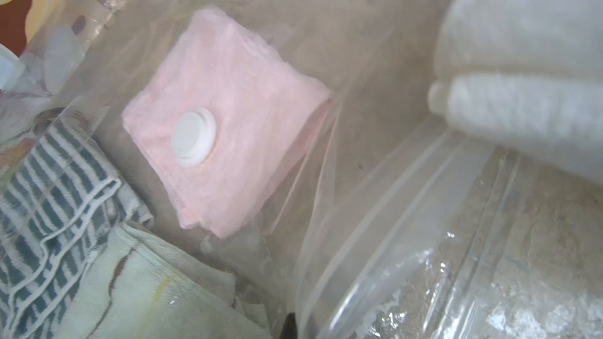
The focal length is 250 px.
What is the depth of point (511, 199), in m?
0.167
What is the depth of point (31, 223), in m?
0.266
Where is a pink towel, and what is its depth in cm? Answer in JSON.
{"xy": [221, 71], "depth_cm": 23.3}
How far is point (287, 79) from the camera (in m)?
0.208
